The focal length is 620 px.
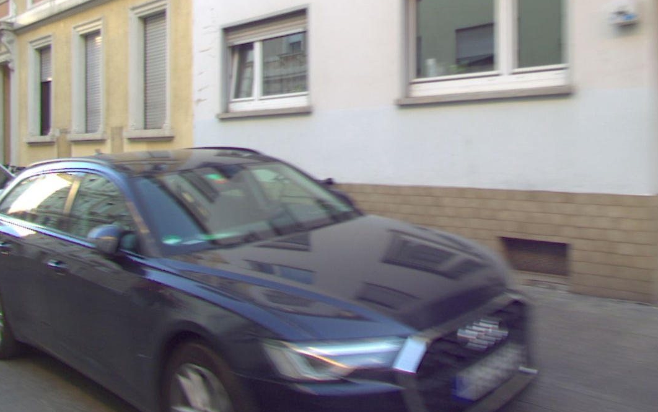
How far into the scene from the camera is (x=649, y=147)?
502 centimetres

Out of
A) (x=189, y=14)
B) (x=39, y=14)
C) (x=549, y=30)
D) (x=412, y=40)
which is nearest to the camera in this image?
(x=412, y=40)

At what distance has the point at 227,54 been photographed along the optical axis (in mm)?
9396

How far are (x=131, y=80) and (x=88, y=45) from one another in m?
2.40

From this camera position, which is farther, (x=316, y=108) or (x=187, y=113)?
(x=187, y=113)

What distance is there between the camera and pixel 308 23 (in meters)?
8.06

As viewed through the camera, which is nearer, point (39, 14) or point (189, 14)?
point (189, 14)

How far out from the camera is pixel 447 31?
9.18 metres

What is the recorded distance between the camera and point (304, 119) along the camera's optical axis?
26.6ft

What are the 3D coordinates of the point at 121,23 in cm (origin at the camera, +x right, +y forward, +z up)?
(-386, 1165, 332)

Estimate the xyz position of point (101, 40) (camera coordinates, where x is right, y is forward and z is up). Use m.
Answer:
(-4.41, 12.24, 3.17)

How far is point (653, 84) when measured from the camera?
4.93 m

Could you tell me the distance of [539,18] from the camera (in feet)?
32.0

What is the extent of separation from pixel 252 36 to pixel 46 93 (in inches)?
322

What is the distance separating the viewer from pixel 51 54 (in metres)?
13.9

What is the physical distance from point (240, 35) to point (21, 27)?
8.27m

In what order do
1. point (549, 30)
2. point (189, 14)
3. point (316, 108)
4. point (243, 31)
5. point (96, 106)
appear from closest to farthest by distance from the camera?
point (316, 108)
point (243, 31)
point (189, 14)
point (549, 30)
point (96, 106)

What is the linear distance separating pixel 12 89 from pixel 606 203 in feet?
53.8

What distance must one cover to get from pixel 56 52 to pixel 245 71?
643cm

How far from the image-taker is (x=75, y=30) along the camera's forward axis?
13.1 metres

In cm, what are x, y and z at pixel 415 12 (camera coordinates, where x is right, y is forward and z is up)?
(99, 681, 214)

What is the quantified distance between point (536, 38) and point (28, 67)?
11726 mm

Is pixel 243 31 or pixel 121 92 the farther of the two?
pixel 121 92
